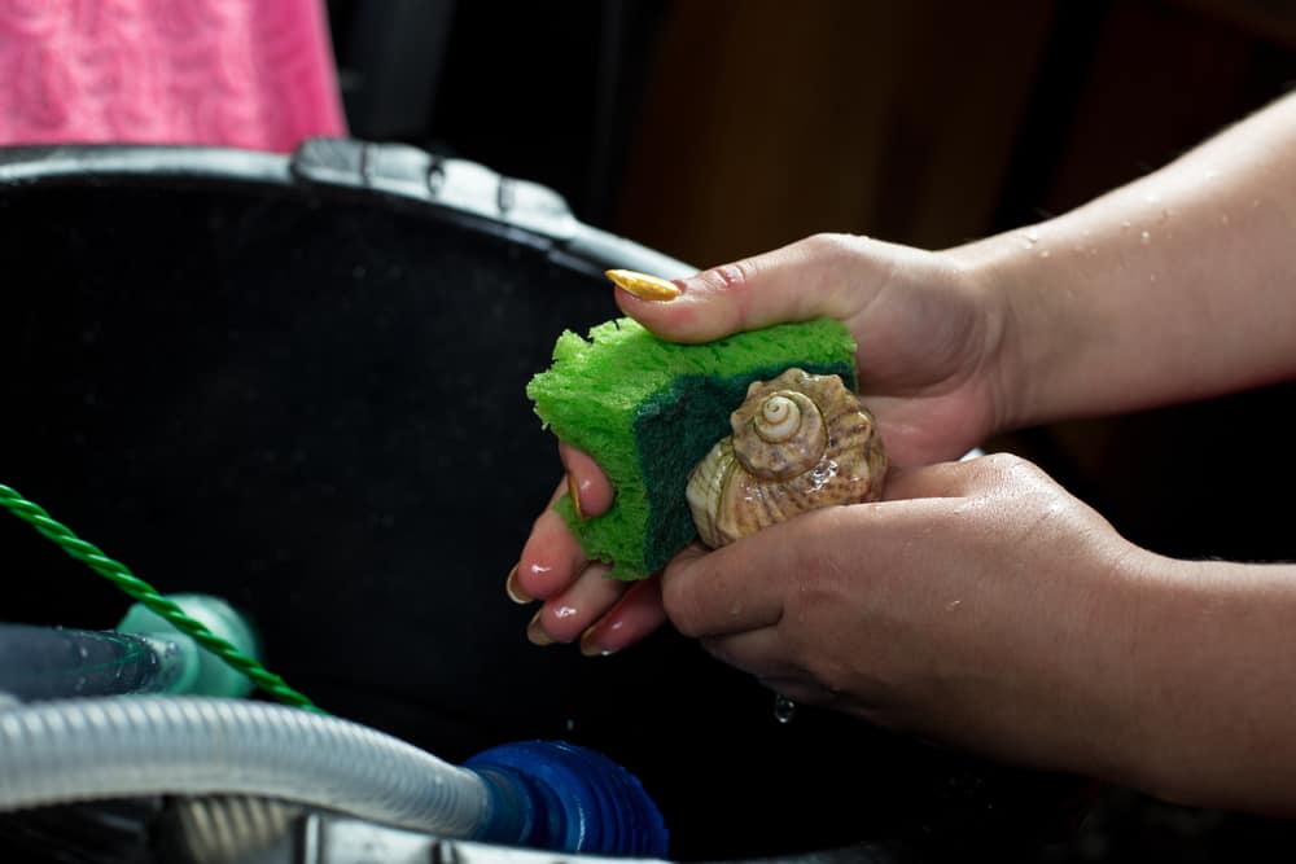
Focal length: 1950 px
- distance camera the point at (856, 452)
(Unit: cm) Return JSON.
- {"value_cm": 50.4}
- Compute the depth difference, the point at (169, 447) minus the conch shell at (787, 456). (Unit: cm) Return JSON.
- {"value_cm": 9.8}
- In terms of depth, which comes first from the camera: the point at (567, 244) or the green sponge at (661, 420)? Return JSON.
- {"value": "green sponge at (661, 420)"}
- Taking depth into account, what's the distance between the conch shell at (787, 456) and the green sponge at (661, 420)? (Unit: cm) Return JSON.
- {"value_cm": 3.3}
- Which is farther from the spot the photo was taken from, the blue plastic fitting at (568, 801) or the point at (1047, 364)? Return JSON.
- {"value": "point at (1047, 364)"}
